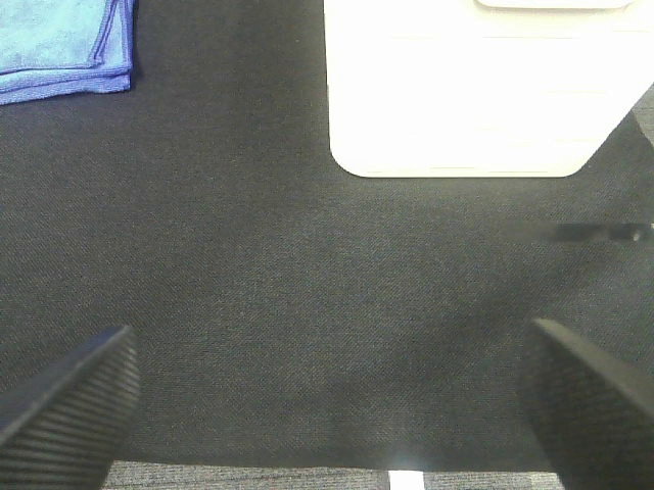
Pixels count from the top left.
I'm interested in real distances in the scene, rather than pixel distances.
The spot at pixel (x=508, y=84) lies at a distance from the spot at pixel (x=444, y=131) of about 6 cm.
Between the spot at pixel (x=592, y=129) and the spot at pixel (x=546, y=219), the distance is 8 cm.
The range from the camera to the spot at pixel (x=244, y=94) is 48 cm.
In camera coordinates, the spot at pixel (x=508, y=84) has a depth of 32 cm.
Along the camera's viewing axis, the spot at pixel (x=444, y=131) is 37 cm out.
